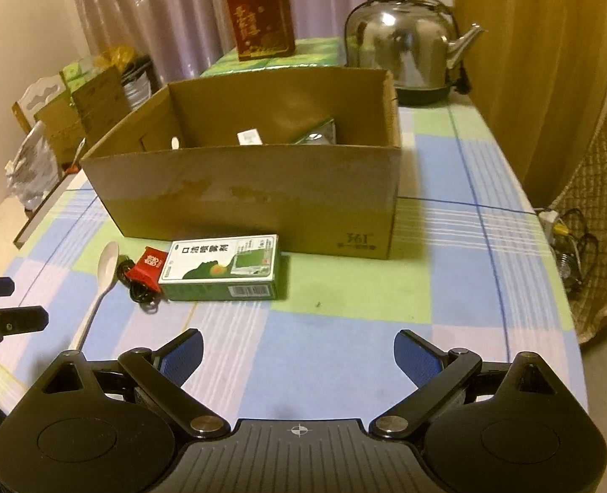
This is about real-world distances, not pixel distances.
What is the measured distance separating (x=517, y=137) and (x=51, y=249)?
3.545 feet

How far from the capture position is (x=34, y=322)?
159mm

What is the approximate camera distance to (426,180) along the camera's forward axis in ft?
1.284

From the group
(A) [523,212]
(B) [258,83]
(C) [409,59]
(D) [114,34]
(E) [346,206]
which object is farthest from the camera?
(D) [114,34]

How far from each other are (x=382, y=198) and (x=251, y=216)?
4.87 inches

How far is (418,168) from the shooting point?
41.1 cm

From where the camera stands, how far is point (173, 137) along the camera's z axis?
45.5 centimetres

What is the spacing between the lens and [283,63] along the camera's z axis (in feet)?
1.653

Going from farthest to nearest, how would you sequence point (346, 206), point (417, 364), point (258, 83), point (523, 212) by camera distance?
point (258, 83)
point (523, 212)
point (346, 206)
point (417, 364)

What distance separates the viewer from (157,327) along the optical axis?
0.278 m

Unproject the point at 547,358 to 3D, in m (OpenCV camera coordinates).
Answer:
(0.226, 0.100, 0.211)

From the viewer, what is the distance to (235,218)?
0.303m

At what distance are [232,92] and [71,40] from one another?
191.0 centimetres

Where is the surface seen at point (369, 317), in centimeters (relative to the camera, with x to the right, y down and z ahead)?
(5.8, 6.3, 26.9)

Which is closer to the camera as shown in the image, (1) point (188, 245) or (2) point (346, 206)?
(2) point (346, 206)

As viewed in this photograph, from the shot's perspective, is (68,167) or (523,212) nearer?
(523,212)

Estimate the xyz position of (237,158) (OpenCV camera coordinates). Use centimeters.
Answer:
(-5.4, -7.2, 24.8)

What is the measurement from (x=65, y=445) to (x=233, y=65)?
64.1 cm

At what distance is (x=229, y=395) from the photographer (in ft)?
0.754

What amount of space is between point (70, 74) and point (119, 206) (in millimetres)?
1393

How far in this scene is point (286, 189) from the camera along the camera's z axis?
265 mm

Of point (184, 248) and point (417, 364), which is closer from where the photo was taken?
point (417, 364)

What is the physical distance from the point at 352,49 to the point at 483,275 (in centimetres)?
51.5
